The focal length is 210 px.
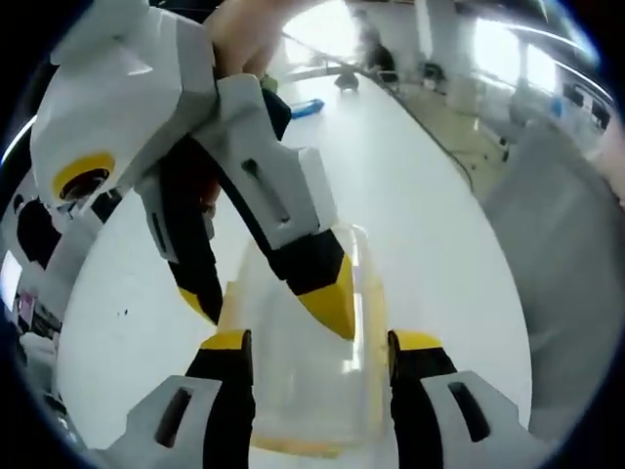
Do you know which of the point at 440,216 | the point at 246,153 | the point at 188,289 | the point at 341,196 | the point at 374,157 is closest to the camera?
the point at 246,153

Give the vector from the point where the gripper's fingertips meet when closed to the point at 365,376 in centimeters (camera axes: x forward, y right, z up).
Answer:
(2.4, 4.4, -7.5)

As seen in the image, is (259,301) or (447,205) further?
(447,205)

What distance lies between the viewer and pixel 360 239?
0.804ft

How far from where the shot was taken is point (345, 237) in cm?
25.2

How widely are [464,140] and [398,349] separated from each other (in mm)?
2802

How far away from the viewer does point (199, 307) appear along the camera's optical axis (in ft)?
0.375

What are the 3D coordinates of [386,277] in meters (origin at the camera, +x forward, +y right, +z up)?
(0.209, 0.072, -0.046)

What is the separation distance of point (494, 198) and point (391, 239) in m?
0.193

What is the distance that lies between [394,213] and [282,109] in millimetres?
223

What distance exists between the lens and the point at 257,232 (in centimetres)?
8.0

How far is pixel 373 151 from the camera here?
1.237 ft

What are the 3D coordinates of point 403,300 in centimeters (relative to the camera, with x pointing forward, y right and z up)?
(18.9, 8.5, -6.6)

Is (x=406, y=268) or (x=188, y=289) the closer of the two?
(x=188, y=289)

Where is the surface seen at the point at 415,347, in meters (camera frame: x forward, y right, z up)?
(0.075, 0.043, -0.050)

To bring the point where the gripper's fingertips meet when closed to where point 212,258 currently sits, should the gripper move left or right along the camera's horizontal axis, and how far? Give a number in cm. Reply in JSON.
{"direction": "left", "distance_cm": 6.5}

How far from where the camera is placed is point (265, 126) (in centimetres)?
6.1

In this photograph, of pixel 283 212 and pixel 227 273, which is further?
pixel 227 273

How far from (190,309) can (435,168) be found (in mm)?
442

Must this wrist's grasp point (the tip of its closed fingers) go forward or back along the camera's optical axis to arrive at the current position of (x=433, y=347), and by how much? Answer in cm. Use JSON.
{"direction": "back", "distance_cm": 5.4}

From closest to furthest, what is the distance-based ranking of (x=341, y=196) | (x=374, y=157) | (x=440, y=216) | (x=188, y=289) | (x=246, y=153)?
(x=246, y=153) → (x=188, y=289) → (x=440, y=216) → (x=341, y=196) → (x=374, y=157)

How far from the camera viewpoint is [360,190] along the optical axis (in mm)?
307

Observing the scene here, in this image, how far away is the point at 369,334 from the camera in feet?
0.570

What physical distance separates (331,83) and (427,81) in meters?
3.096

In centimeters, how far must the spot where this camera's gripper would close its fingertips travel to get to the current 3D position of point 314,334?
7.5

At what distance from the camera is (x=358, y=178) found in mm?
327

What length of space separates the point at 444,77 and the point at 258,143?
4.089 meters
